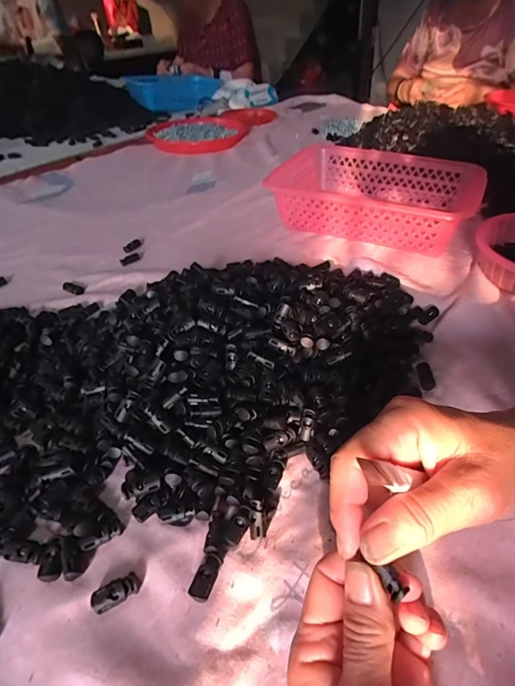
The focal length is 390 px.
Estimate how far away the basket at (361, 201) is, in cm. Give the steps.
Edge pixels: (264, 179), (476, 213)
Actual size ≈ 35.0 cm
Size in pixels = √((476 − 264)² + (213 − 179)²) = 215 px
Depth = focal length × actual size / size in pixels = 390 × 35.0 / 215 = 63.5 cm
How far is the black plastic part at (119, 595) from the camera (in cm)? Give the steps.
Edge pixels: (91, 607), (139, 577)
Actual size ≈ 3.6 cm
Size in pixels = √((139 − 91)² + (607 − 577)²) = 57 px
Depth = focal length × actual size / size in pixels = 390 × 3.6 / 57 = 24.6 cm
